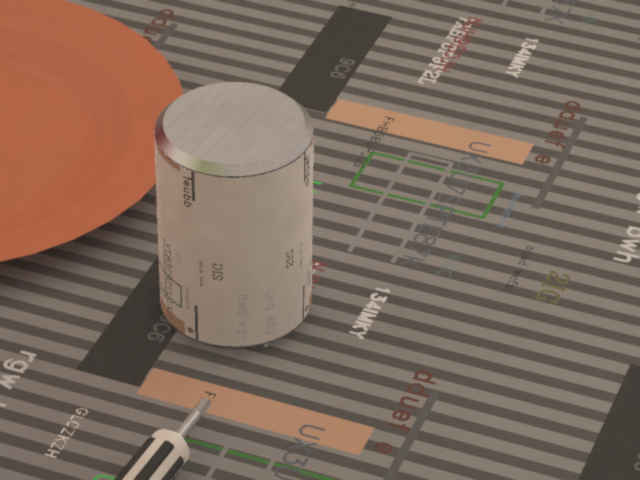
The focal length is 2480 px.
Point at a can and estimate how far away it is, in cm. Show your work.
Location: (234, 214)
Edges: (234, 82), (234, 348)
Apparent size = 348 − 82 = 266 px
Actual size ≈ 12.7 cm
Distance = focal length × actual size / apparent size = 2480 × 12.7 / 266 = 118.4 cm
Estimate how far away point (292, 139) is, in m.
1.142
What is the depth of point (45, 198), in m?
1.278
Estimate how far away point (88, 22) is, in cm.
138.9
